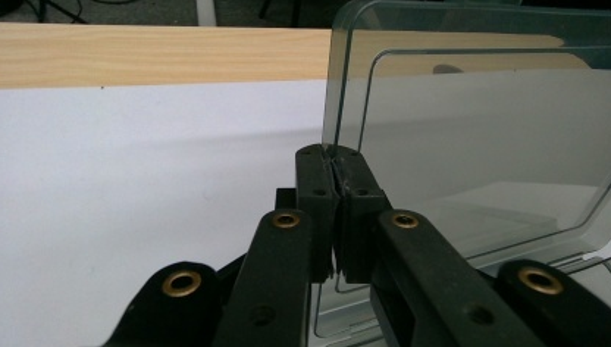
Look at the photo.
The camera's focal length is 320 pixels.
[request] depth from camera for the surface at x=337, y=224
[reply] Roughly 3.4 in from the viewpoint.
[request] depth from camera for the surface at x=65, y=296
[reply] Roughly 6.3 in from the viewpoint.
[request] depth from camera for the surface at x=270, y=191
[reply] Roughly 8.5 in from the viewpoint.
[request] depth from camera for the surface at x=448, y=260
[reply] Roughly 2.4 in from the viewpoint.
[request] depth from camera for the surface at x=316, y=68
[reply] Roughly 12.7 in from the viewpoint.
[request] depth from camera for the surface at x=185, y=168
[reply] Roughly 8.4 in from the viewpoint.
